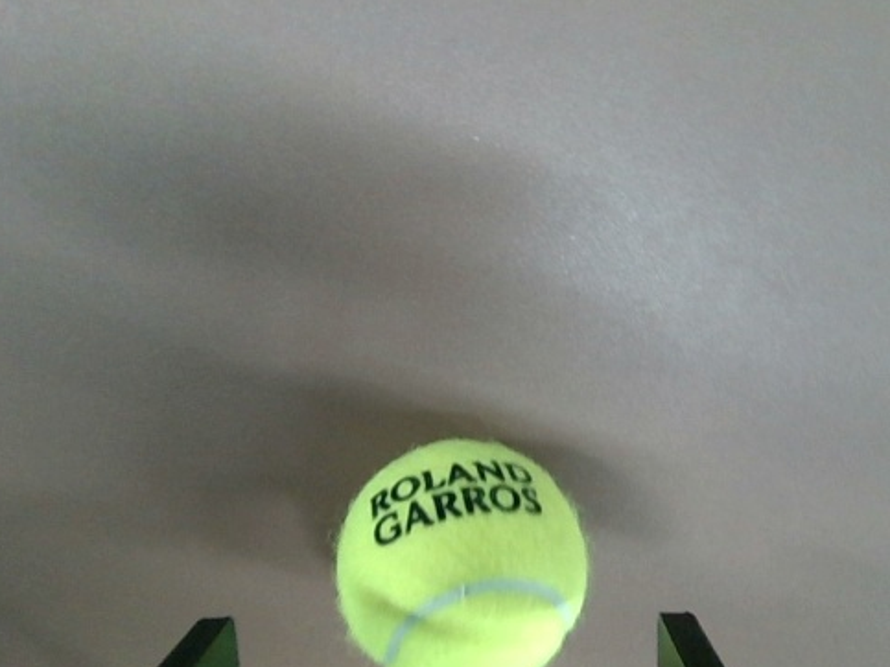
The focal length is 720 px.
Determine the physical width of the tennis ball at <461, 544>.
65 millimetres
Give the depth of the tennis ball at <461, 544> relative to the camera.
168 millimetres
